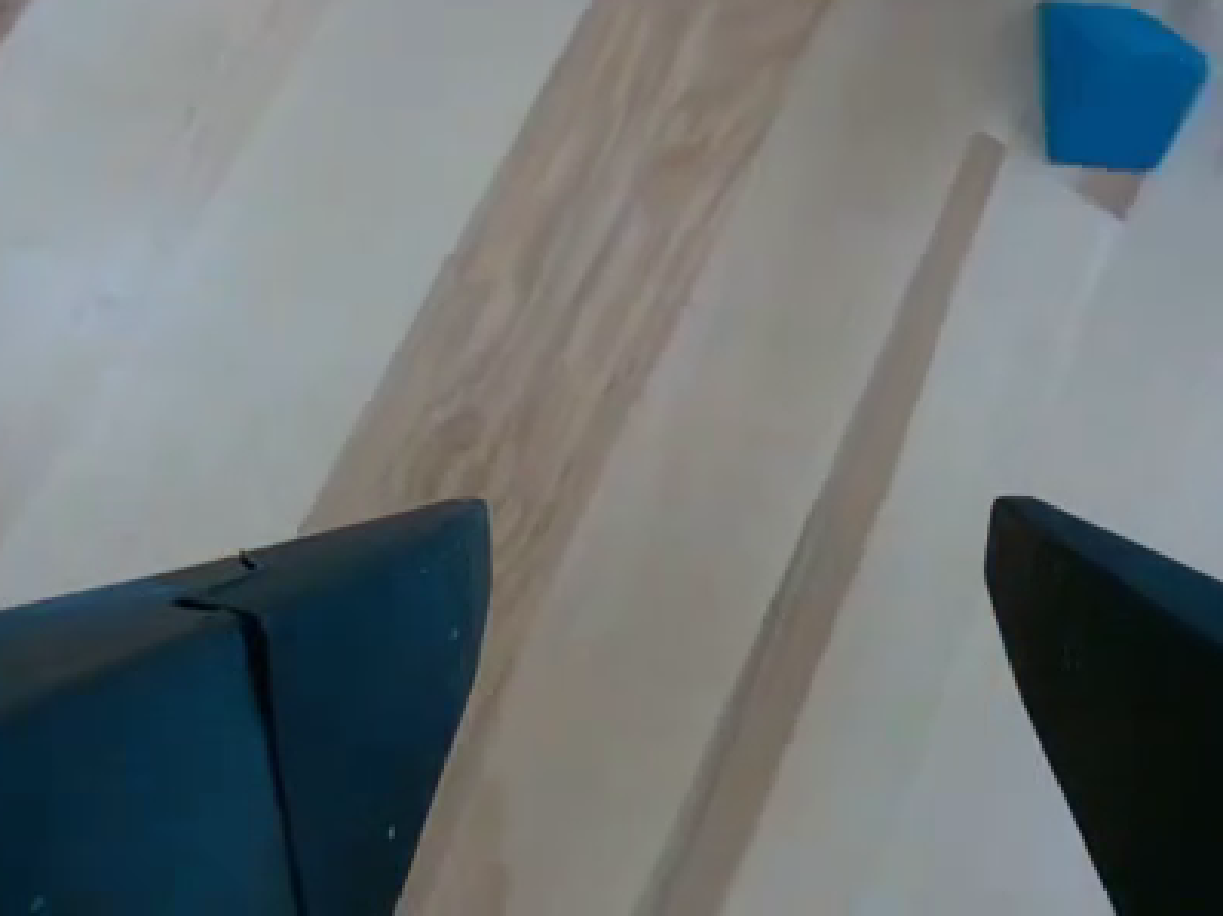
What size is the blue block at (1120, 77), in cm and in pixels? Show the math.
Real size ≈ 4.3 cm
Opposite edges: (1120, 1), (1120, 173)
Size in the image = 173 − 1 = 172 px
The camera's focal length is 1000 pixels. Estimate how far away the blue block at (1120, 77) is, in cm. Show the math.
Distance from the camera = focal length × real size / size in the image = 1000 × 4.3 / 172 = 25.0 cm
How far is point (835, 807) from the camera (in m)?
0.208
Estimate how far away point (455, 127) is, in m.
0.199
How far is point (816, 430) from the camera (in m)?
0.215
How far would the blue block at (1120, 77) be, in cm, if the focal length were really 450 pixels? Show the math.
Distance from the camera = focal length × real size / size in the image = 450 × 4.3 / 172 = 11.2 cm
